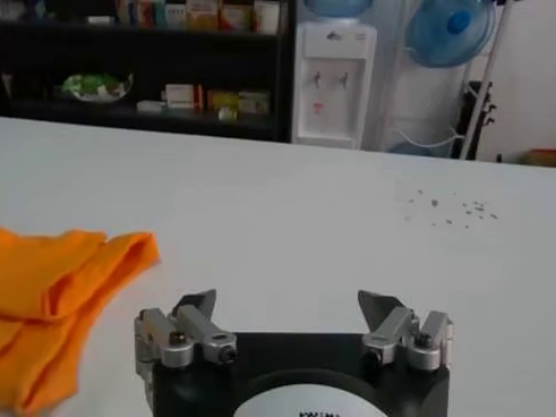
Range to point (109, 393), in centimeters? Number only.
25.7
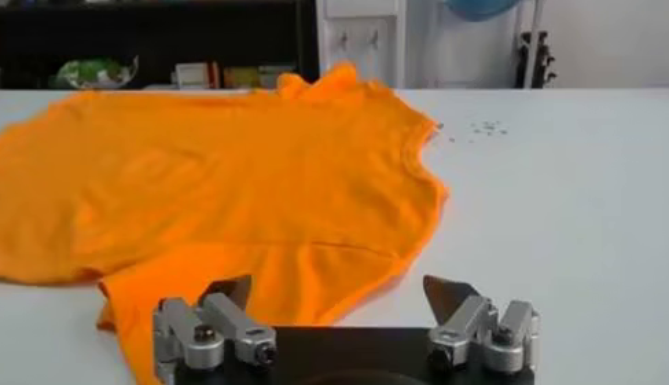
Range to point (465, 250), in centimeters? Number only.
32.4
